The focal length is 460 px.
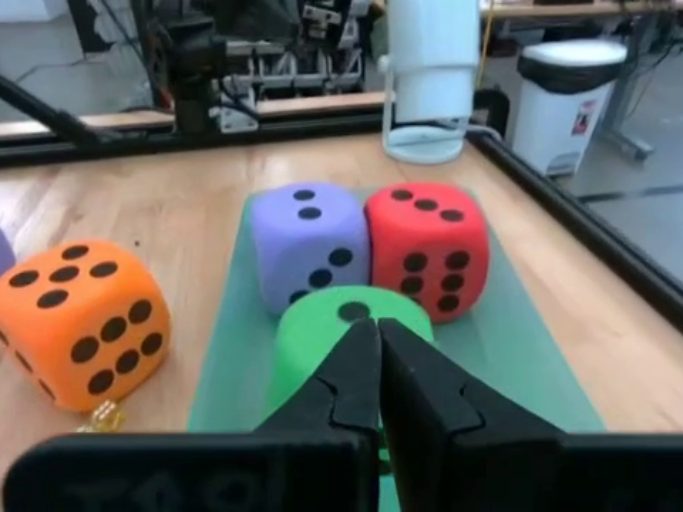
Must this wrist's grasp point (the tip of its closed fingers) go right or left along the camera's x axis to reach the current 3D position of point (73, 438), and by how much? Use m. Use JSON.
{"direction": "left", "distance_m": 0.029}

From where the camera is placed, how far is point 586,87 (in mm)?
1979

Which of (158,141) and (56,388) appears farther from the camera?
(158,141)

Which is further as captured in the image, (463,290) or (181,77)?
(181,77)

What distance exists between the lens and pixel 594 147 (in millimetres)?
2588

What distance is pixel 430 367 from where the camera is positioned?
3.06 inches

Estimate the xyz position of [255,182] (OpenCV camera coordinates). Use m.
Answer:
(-0.102, -0.086, 0.544)

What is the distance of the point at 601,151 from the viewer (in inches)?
99.81

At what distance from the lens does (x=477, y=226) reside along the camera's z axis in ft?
1.02

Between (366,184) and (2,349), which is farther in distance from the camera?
(366,184)

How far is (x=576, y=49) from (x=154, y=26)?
2100 millimetres

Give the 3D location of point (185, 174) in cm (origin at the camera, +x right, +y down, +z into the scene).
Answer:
(-19.2, -10.0, 56.4)

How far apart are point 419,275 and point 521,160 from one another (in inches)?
11.96

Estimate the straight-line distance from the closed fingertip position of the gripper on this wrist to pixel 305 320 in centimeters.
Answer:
13.2

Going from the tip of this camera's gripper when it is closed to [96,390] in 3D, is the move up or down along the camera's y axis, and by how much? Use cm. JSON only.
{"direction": "down", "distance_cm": 6.1}

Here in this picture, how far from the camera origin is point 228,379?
1.013 ft

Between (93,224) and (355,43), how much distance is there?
6.314 feet

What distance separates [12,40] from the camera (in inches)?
165.40

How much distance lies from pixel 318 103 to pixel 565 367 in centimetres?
55.2

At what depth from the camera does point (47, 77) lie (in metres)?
3.45

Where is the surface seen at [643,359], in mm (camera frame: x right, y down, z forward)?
(208, 71, 319)

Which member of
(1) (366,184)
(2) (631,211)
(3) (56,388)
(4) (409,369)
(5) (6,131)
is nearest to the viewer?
(4) (409,369)

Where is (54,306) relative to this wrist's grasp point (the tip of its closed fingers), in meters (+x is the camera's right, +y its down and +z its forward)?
(-0.167, 0.008, 0.141)

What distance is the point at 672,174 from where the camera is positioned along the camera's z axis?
230.6cm

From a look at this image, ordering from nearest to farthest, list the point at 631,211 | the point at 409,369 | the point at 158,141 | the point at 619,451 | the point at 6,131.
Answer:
the point at 619,451 → the point at 409,369 → the point at 158,141 → the point at 6,131 → the point at 631,211

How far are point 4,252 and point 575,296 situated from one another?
1.529 ft

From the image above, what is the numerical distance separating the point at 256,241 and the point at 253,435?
28.8cm
